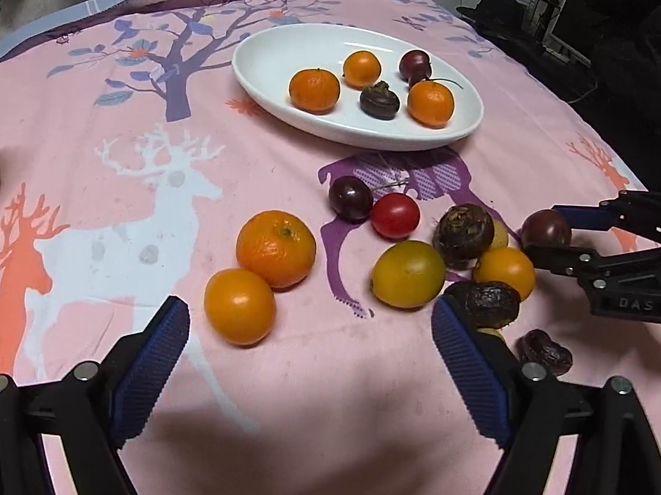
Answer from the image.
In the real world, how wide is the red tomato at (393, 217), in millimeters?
31 mm
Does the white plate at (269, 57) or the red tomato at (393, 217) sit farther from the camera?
the white plate
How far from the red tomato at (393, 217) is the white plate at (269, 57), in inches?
9.3 in
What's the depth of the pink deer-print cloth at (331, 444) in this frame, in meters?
0.131 m
